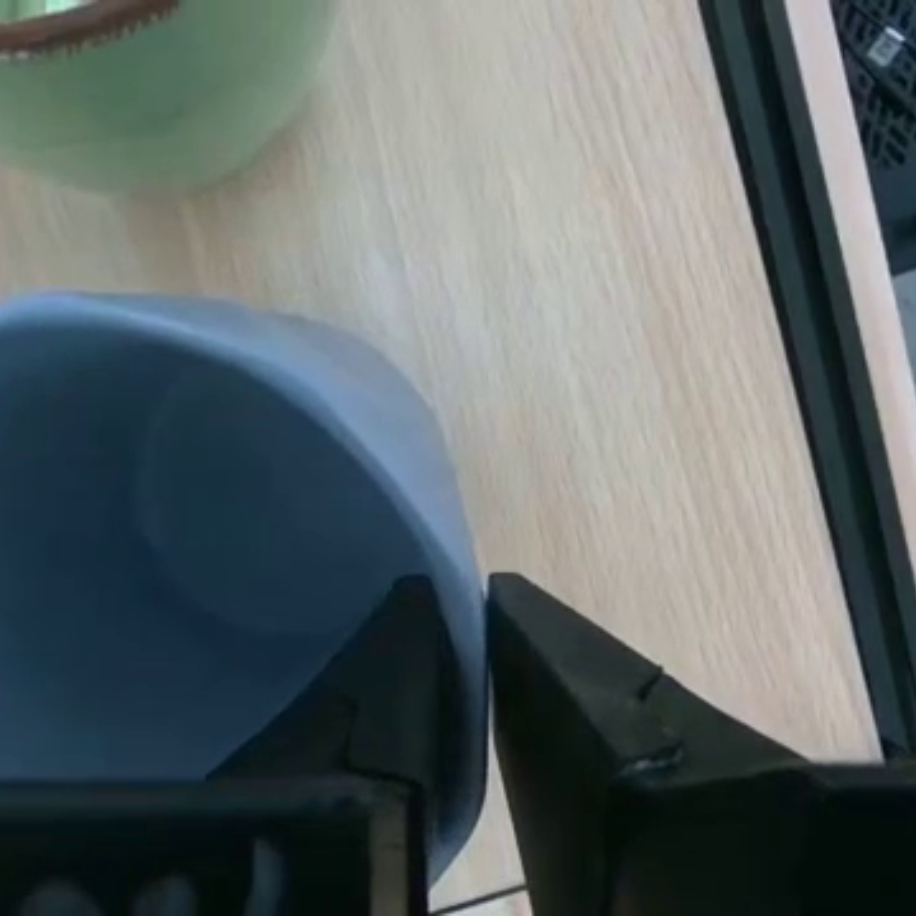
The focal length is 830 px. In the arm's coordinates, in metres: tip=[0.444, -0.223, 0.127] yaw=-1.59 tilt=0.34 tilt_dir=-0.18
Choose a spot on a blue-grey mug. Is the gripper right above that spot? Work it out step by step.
Blue-grey mug: at (215, 494)
Spot straight below the gripper: (393, 528)
Gap right in the image ≈ -0.040 m
Gap up in the image ≈ 0.009 m
Image right, in the arm's axes = (cos(yaw), sin(yaw)) = (cos(-1.59), sin(-1.59)) = (-0.019, -1.000)
Image up, in the arm's axes = (-sin(yaw), cos(yaw)) = (1.000, -0.019)
Move = gap right × image right + gap up × image up = -0.040 × (-0.019, -1.000) + 0.009 × (1.000, -0.019) = (0.010, 0.040) m
Target = tip + move = (0.444, -0.223) + (0.010, 0.040) = (0.454, -0.183) m
Distance to move = √(0.010² + 0.040²) = 0.041 m
Lined up (within 0.02 m)? 0.041 ≥ 0.02, so no
